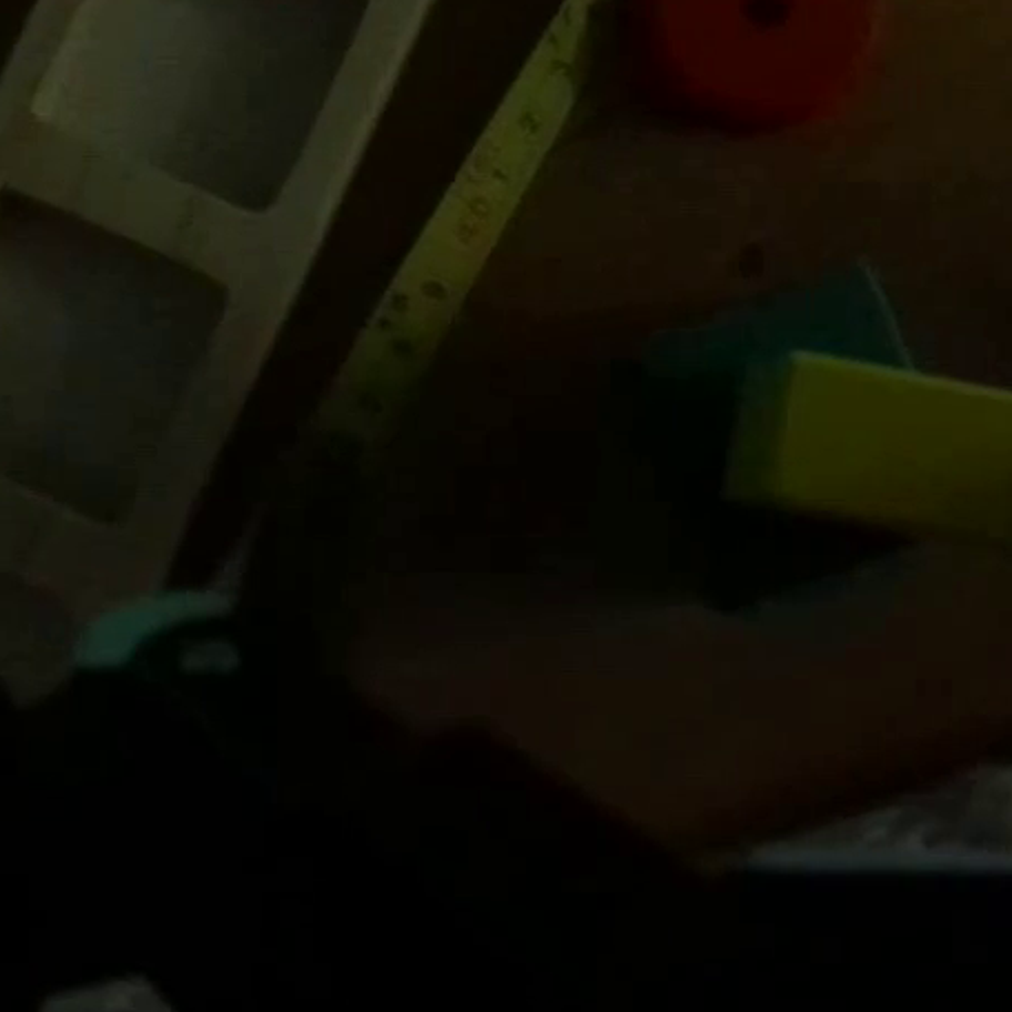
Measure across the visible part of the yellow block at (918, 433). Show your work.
Physical size ≈ 1.6 cm
Endpoints: (900, 532), (929, 377)
Apparent size = sqrt((929 - 900)^2 + (532 - 377)^2) = 158 px
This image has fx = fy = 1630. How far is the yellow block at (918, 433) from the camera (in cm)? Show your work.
Distance = focal length * physical size / apparent size = 1630 * 1.6 / 158 = 16.5 cm
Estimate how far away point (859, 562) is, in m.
0.190
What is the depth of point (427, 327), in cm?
25.2
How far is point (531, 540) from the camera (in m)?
0.251
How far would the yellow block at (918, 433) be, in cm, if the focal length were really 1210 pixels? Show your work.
Distance = focal length * physical size / apparent size = 1210 * 1.6 / 158 = 12.3 cm
